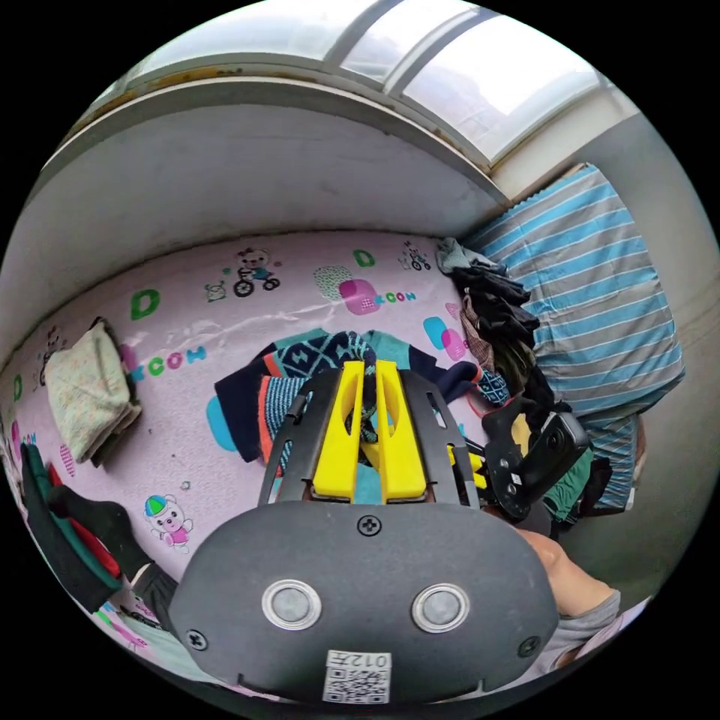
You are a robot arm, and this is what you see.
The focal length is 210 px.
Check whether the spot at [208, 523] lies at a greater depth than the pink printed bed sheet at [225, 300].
no

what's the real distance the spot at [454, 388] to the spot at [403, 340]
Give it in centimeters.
26.2 cm

